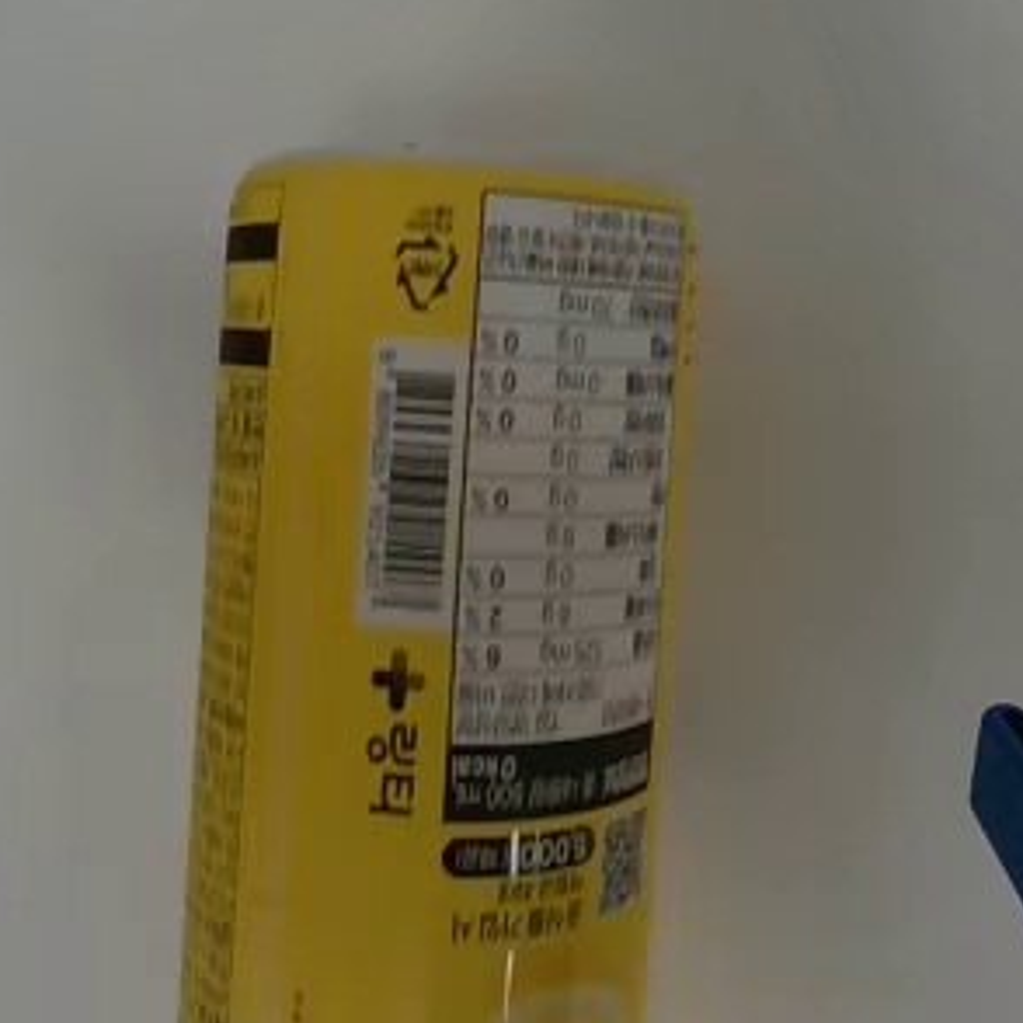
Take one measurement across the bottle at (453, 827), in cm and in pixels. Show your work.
Physical span: about 5.9 cm
Edges: (194, 810), (652, 840)
Apparent span = sqrt((652 - 194)^2 + (840 - 810)^2) = 459 px
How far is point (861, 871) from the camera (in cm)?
20.0
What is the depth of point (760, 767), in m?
0.206
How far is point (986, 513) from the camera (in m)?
0.196
